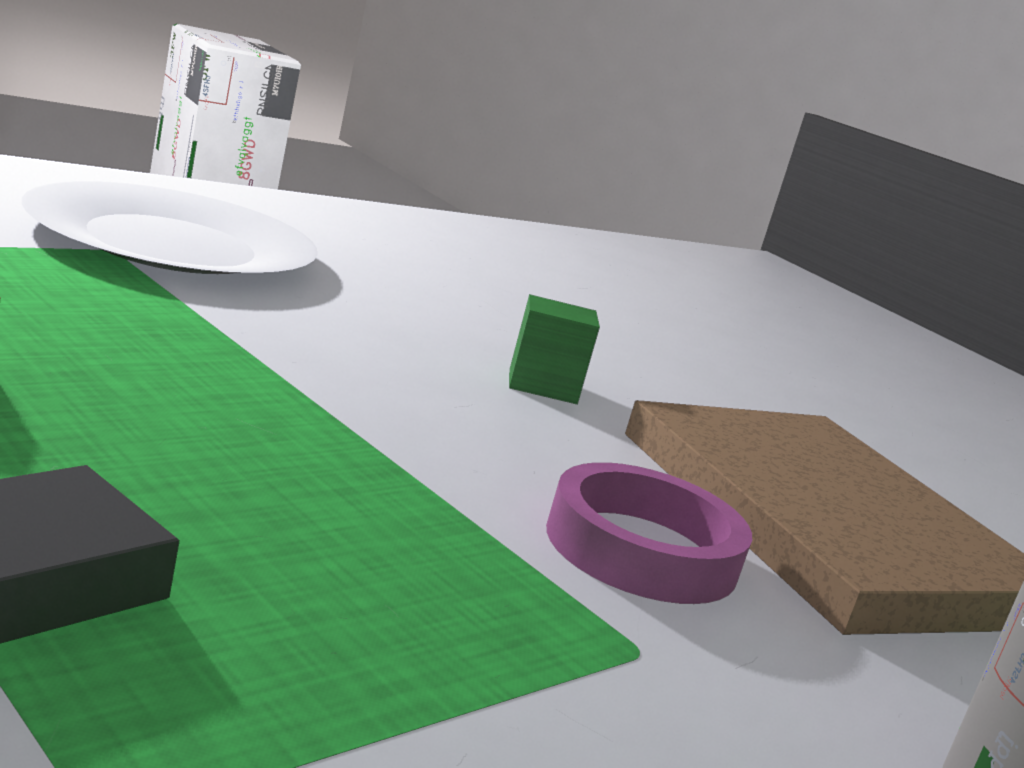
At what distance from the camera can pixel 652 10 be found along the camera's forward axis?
386.3 centimetres

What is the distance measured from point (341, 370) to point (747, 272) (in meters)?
0.704

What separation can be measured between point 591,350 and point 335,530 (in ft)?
0.901

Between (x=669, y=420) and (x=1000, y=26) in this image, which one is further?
(x=1000, y=26)

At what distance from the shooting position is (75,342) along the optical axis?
0.667m

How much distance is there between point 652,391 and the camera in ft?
2.767

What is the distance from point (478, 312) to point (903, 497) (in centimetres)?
35.6

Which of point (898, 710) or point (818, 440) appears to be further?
point (818, 440)

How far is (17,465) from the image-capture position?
0.522 m

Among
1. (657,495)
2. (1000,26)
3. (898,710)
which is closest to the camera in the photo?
(898,710)

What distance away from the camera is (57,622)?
42.0cm

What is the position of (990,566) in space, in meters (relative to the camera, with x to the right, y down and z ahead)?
(0.247, 0.094, 0.628)

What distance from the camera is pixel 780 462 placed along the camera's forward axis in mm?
698

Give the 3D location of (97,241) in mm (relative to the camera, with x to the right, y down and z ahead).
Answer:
(-277, -95, 812)

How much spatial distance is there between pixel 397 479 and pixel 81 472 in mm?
171

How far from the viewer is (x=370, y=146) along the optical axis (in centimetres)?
531.2

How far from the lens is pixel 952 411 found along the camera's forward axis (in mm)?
993

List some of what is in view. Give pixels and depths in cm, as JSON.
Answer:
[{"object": "box", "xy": [839, 519], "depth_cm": 63.8}]
